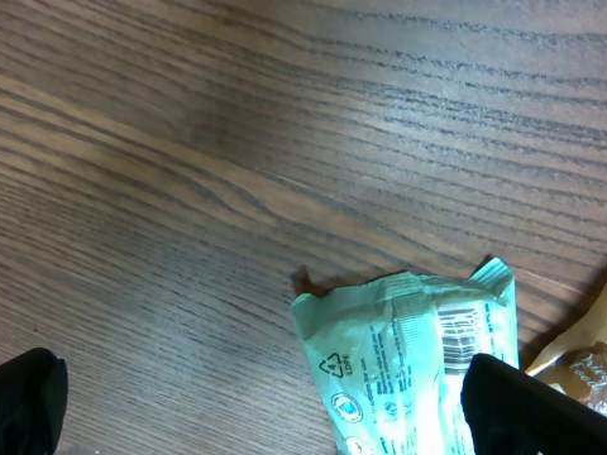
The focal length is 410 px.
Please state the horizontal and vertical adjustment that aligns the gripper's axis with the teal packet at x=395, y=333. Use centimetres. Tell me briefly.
Go 5.0 centimetres to the right and 2.6 centimetres down.

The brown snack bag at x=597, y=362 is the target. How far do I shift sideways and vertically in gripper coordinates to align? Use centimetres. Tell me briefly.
Go 12.1 centimetres to the right and 3.3 centimetres down.

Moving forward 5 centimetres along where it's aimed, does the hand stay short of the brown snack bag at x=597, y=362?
no

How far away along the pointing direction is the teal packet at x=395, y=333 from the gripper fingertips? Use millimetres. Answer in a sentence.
Measured along the approach axis, the fingertips are short of the teal packet at x=395, y=333 by 44 millimetres.

